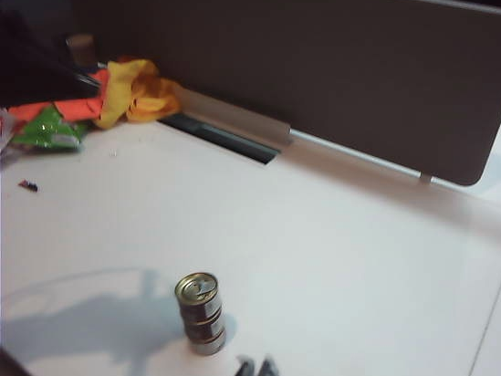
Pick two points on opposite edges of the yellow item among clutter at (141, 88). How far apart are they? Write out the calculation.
Actual size ≈ 17.5 cm
Opposite edges: (105, 95), (174, 83)
Apparent size = sqrt((174 - 105)^2 + (95 - 83)^2) = 70 px
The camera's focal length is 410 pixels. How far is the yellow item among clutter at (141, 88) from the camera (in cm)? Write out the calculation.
Depth = focal length * actual size / apparent size = 410 * 17.5 / 70 = 102.5 cm
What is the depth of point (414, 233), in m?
0.76
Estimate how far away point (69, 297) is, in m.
0.64
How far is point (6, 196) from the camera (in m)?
0.83
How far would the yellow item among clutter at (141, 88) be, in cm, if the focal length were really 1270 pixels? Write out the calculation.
Depth = focal length * actual size / apparent size = 1270 * 17.5 / 70 = 317.5 cm
